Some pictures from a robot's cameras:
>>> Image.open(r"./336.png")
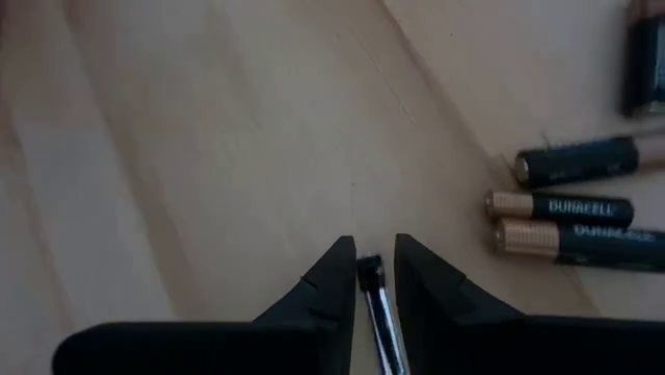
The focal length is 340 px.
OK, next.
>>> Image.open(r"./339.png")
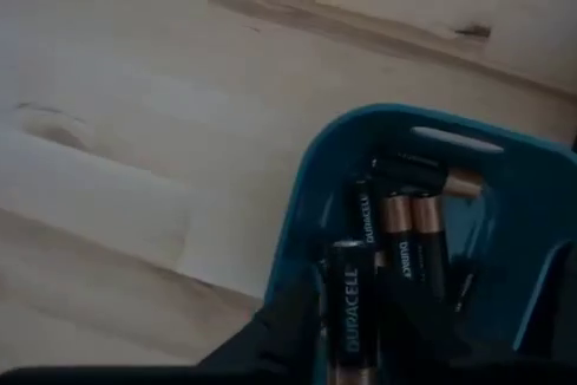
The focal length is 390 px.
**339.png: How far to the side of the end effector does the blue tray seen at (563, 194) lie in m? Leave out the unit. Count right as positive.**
0.080

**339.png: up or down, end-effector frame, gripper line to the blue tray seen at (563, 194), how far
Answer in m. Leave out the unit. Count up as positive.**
0.015

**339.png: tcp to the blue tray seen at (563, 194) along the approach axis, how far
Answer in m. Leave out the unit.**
0.034

